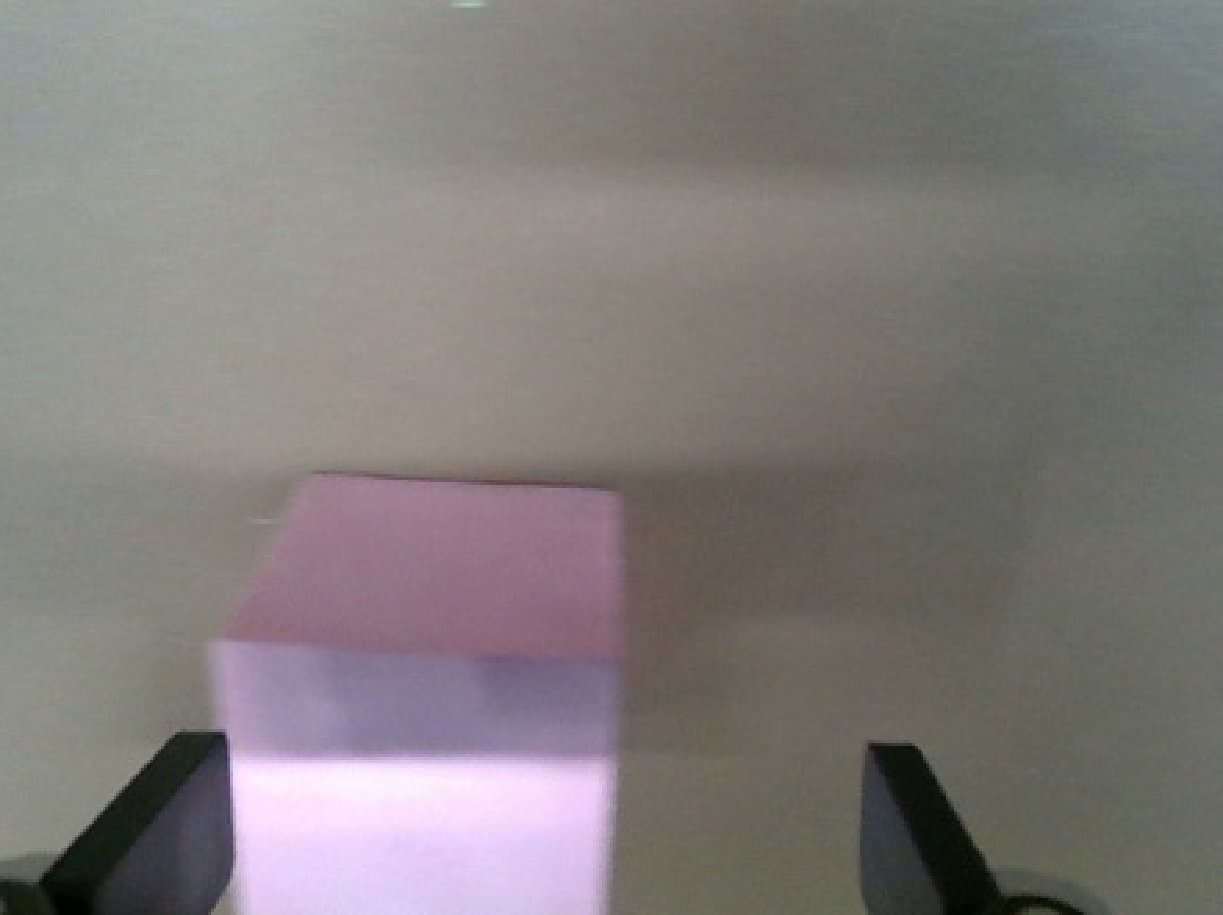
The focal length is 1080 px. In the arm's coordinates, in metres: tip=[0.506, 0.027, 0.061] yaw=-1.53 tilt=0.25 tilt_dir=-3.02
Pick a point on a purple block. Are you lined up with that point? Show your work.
Purple block: pixel (420, 650)
Where the gripper would land: (551, 750)
Gap right in the image ~ -0.020 m
Gap up in the image ~ 0.020 m
Image right, in the arm's axes = (cos(yaw), sin(yaw)) = (cos(-1.53), sin(-1.53)) = (0.041, -0.999)
Image up, in the arm's axes = (-sin(yaw), cos(yaw)) = (0.999, 0.041)
Move = gap right * image right + gap up * image up = -0.020 * (0.041, -0.999) + 0.020 * (0.999, 0.041) = (0.019, 0.021) m
Target = tip + move = (0.506, 0.027) + (0.019, 0.021) = (0.525, 0.048) m
Length of the move = sqrt(0.019**2 + 0.021**2) = 0.028 m
Lined up (within 0.02 m)? 0.028 >= 0.02, so no
